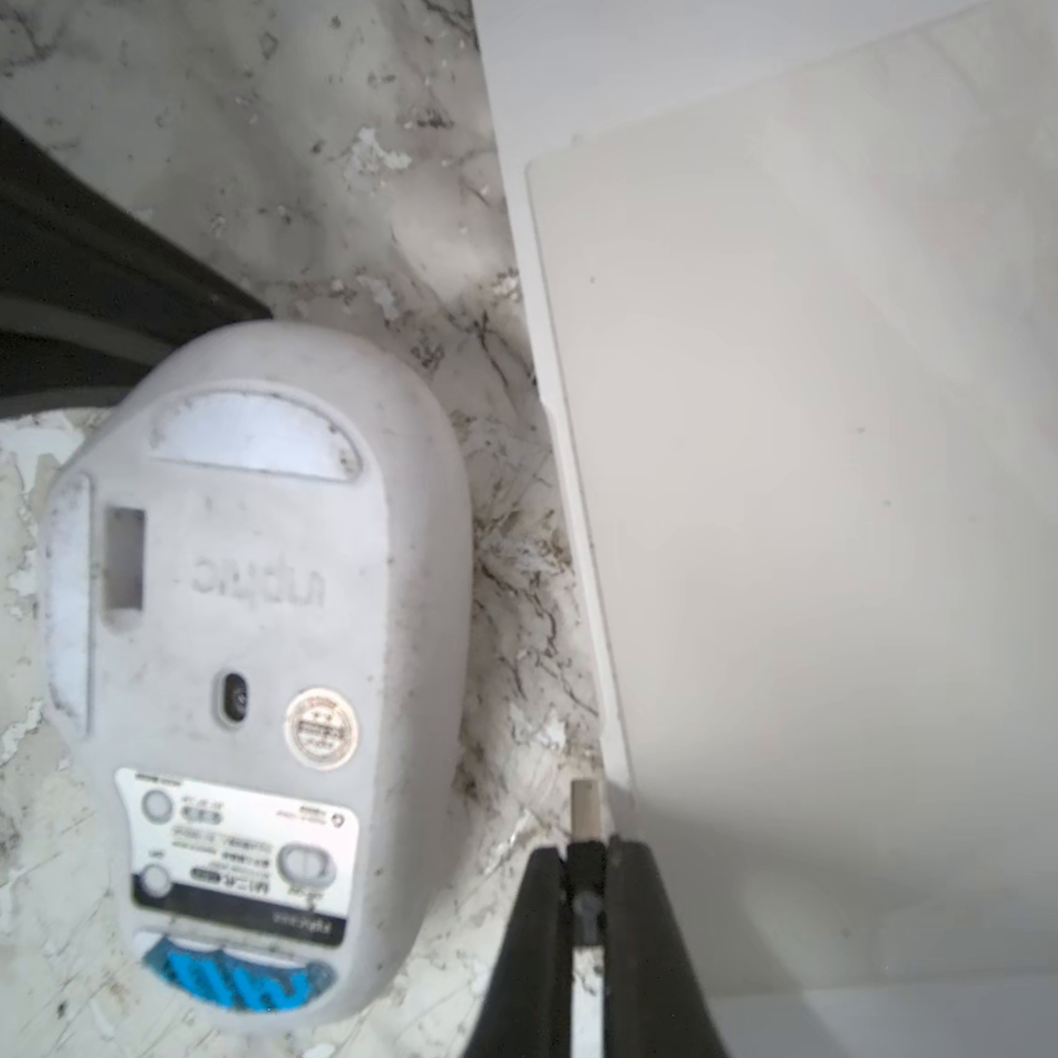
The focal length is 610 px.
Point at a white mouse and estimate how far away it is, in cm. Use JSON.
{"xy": [257, 519], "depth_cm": 8.6}
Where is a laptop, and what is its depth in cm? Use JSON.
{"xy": [983, 288], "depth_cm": 9.4}
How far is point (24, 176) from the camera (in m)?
0.075
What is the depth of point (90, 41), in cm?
14.4
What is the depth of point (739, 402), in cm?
10.2
